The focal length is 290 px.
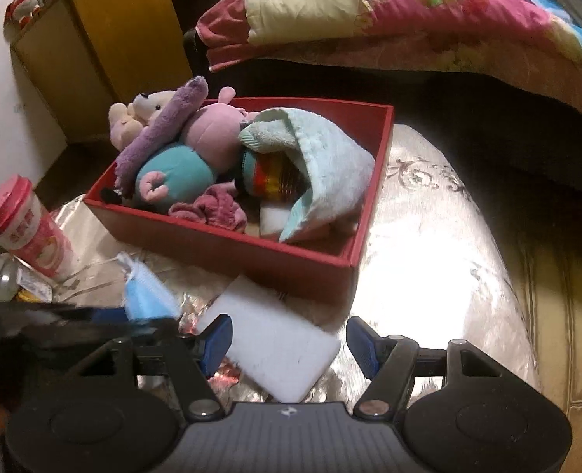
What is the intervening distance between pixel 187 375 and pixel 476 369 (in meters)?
0.09

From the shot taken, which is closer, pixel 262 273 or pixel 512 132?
pixel 262 273

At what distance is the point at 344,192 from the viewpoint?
208 millimetres

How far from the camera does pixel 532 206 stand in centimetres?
53.9

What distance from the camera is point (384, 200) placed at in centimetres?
27.2

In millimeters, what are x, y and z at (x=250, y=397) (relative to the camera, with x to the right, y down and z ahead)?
(-30, 118, 188)

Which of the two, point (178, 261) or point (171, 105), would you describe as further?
point (178, 261)

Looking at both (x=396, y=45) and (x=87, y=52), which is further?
(x=87, y=52)

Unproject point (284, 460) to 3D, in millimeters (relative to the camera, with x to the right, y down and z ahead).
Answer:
(-1, 39, 40)

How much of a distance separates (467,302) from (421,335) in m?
0.05

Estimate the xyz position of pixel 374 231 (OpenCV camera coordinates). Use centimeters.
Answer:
(7.5, -0.5, 25.3)

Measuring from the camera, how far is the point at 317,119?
0.23 m

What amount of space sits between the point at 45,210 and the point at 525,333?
1.622 feet

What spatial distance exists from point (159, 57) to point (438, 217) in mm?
888

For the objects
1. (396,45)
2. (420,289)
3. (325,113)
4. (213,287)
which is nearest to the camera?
(420,289)

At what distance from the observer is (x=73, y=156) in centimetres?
88.6

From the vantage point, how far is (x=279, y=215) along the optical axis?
0.25 meters

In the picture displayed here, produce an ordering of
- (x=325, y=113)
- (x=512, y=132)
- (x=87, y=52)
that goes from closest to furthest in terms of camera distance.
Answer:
(x=325, y=113)
(x=512, y=132)
(x=87, y=52)

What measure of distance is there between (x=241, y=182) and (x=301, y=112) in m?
0.09

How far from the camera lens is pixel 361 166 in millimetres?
232

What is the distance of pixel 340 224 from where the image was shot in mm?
249

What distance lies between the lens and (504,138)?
363 millimetres

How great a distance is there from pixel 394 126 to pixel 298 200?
20.8cm
